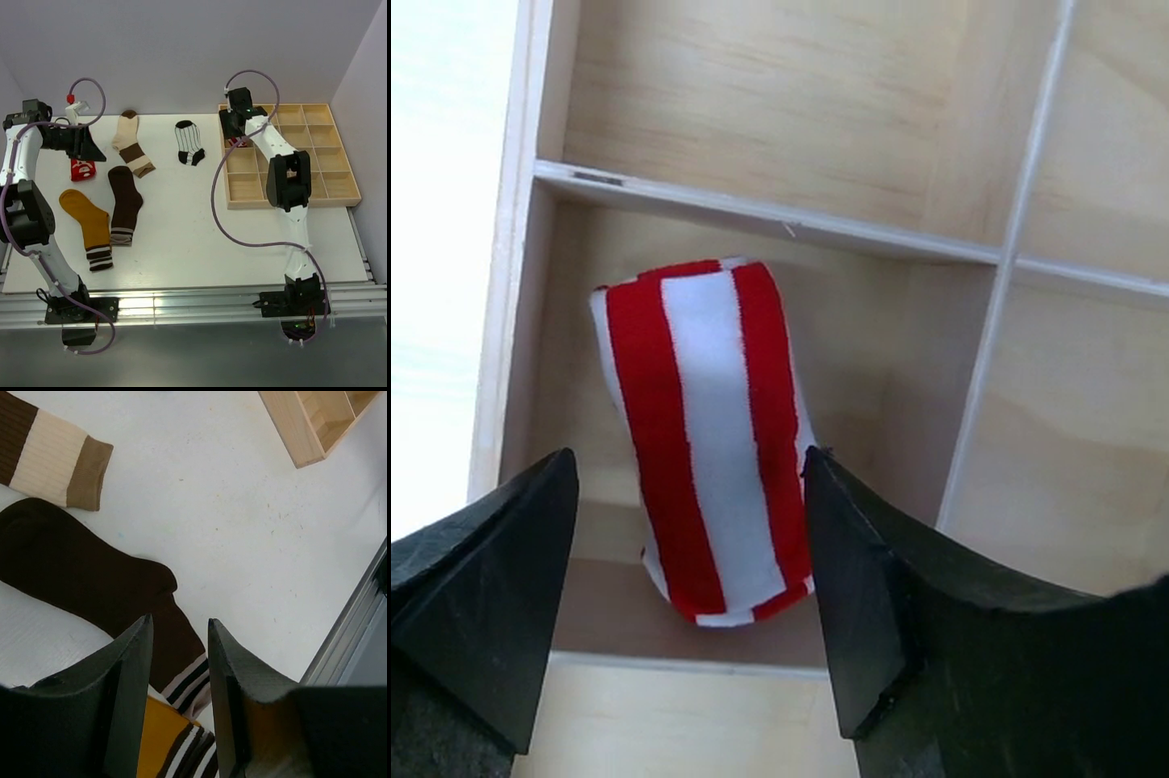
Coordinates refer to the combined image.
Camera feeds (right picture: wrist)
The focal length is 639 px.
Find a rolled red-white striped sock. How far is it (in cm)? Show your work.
Location: (706, 438)
Endpoints: (679, 265), (754, 621)
Size in pixels = √((754 - 679)² + (621 - 265)²) = 364 px
Physical size ≈ 8.6 cm
Distance from the camera = focal length × physical size / size in pixels = 639 × 8.6 / 364 = 15.1 cm
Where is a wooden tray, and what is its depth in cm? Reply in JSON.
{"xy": [503, 357], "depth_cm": 13.5}
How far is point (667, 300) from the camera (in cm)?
13.6
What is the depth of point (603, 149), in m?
0.172
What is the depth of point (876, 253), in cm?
17.8
